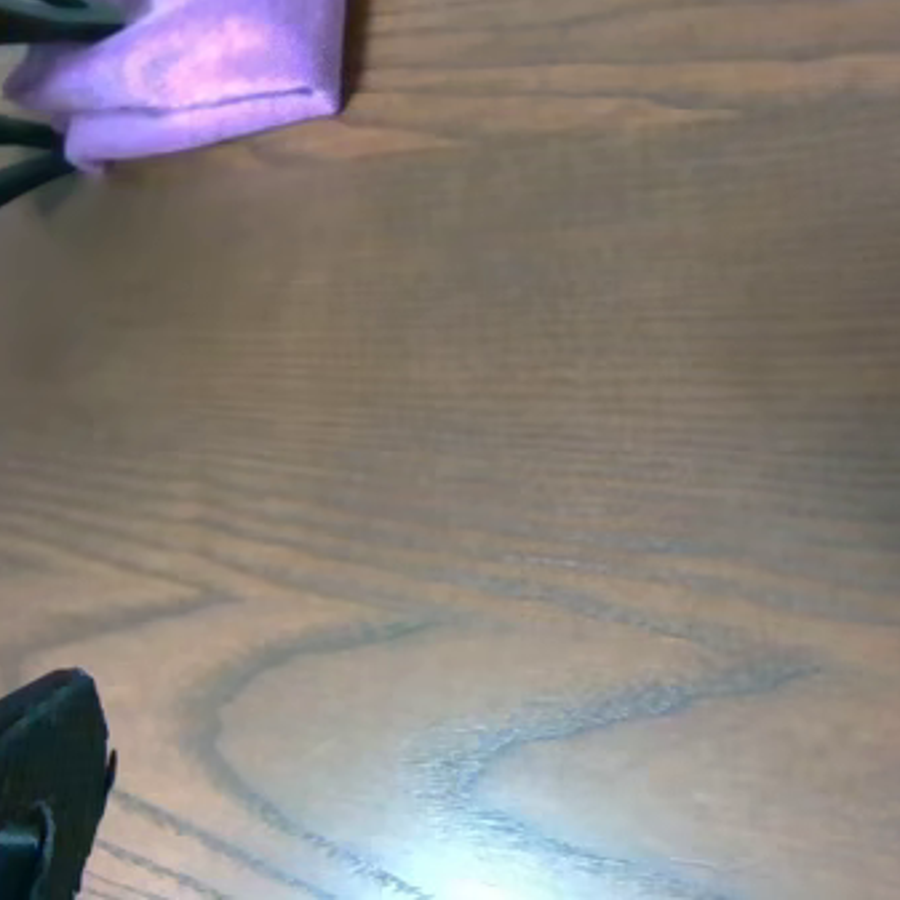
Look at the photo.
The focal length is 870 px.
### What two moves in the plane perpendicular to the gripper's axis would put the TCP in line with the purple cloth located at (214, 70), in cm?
12.3 to the left, 5.3 up

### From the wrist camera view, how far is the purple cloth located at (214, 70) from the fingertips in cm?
33.2

